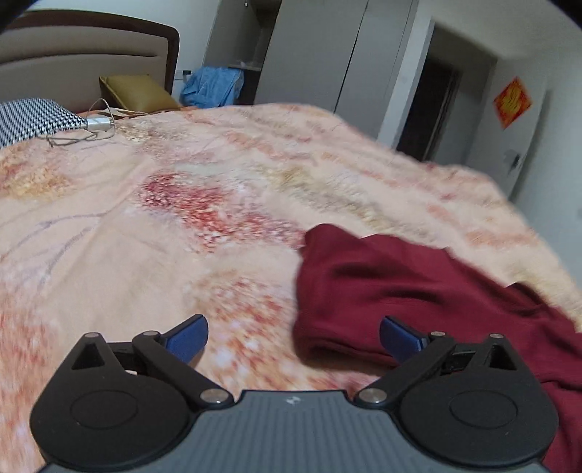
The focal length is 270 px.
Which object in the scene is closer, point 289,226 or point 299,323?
point 299,323

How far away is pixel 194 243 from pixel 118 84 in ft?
4.466

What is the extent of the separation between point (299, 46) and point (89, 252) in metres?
2.818

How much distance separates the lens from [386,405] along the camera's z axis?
0.057 metres

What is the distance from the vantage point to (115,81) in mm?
927

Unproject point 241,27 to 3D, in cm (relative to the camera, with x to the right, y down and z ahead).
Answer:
(-61.2, -251.5, 219.3)

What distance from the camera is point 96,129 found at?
1.372 ft

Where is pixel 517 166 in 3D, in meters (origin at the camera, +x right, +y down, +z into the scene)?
(1.813, -0.706, 1.570)

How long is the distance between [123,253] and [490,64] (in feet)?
12.211

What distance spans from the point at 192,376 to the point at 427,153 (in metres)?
4.583

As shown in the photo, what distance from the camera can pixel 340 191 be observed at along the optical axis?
46.9 cm

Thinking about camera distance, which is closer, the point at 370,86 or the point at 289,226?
the point at 289,226

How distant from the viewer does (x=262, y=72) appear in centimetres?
230.7

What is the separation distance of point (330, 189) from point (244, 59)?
3.160 meters

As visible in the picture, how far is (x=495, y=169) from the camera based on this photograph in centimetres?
186.3

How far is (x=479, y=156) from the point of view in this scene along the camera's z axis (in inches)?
84.06

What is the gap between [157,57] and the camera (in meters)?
1.220

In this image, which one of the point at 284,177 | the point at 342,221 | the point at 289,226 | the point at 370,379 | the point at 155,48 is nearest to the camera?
the point at 370,379

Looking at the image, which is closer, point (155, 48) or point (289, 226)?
point (289, 226)

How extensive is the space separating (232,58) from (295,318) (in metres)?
3.187

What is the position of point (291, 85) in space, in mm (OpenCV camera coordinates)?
(-49, -1674, 2333)

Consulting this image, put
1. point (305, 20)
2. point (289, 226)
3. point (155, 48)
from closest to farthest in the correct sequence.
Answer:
point (289, 226) < point (155, 48) < point (305, 20)

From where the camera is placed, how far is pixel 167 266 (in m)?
0.204
